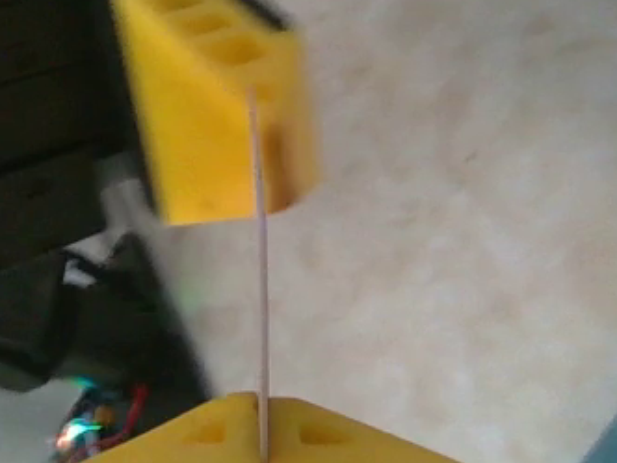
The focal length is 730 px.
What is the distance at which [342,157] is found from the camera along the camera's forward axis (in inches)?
16.26

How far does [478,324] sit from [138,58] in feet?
0.683

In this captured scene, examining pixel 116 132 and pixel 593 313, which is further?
pixel 593 313

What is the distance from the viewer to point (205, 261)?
1.580ft

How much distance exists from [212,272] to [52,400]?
215 millimetres

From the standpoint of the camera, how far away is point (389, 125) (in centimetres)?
39.3

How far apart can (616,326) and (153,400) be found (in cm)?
29.3

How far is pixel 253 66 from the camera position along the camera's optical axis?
0.133 metres

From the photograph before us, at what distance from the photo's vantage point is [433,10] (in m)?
0.394

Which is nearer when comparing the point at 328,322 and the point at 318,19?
the point at 328,322

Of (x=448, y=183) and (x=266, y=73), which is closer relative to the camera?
(x=266, y=73)

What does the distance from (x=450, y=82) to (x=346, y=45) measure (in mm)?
96

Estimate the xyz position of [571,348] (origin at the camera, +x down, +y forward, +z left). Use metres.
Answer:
(0.043, 0.283, -0.097)

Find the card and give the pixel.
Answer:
[262, 263]

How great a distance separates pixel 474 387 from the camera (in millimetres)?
309

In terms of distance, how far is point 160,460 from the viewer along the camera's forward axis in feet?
0.245

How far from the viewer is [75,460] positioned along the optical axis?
495mm

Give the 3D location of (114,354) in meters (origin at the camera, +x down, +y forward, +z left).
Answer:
(0.076, 0.459, 0.122)
